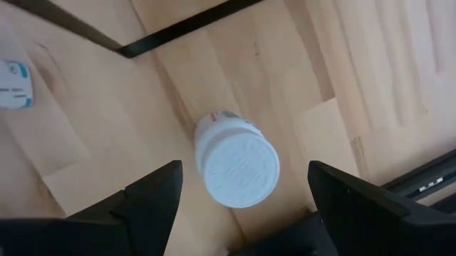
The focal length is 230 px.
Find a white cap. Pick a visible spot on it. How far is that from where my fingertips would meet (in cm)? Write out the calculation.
Where the fingertips would meet: pixel (248, 168), depth ≈ 10.9 cm
White cap: pixel (241, 166), depth ≈ 11.0 cm
Ahead = object depth − fingertip depth = 11.0 − 10.9 = 0.1 cm
Right of the fingertips ≈ -0.3 cm
Down from the fingertips ≈ -0.1 cm
Distance = √(ahead² + right² + down²) = √(0.1² + (-0.3)² + (-0.1)²) = 0.3 cm
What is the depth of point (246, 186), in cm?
11.3
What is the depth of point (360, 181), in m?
0.08
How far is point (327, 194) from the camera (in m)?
0.09
